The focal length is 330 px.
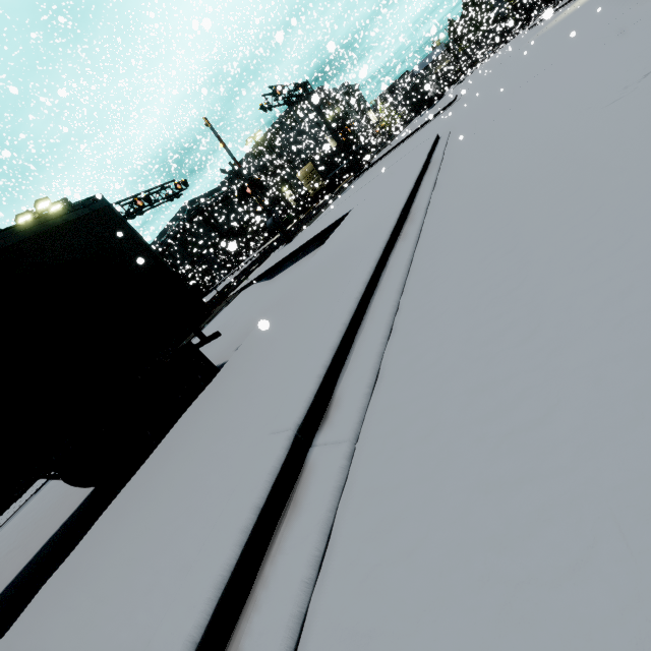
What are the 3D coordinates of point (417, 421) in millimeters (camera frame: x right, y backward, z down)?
(598, -2115, 625)

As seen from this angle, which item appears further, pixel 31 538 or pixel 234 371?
pixel 31 538

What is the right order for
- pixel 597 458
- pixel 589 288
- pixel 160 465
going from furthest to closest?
pixel 160 465
pixel 589 288
pixel 597 458

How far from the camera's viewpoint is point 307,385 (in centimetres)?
283

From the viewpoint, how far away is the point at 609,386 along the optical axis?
152 centimetres

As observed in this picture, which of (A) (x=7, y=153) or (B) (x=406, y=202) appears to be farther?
(A) (x=7, y=153)

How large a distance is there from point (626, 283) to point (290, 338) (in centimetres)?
329

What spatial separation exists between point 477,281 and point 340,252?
4055 millimetres

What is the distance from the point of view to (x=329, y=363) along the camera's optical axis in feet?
9.85

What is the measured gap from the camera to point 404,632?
4.24ft

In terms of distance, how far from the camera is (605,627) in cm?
98

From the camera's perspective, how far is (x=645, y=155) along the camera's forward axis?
2.80 m

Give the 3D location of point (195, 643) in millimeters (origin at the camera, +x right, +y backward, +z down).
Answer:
(-616, -1547, 1511)

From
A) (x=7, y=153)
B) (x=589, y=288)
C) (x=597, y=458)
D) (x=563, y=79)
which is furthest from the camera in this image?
(x=7, y=153)

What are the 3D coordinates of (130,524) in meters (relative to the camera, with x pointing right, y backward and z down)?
(-1.79, -3.00, 1.83)

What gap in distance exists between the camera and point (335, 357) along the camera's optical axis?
122 inches

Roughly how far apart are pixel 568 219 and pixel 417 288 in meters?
1.44

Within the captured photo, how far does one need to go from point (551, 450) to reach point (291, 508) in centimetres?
154

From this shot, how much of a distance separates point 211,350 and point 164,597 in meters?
8.91

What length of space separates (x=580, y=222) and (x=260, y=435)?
3.17 metres

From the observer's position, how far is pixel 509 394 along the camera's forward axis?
1836mm

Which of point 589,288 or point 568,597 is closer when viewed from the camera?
point 568,597

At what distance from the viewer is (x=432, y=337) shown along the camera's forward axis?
8.98ft
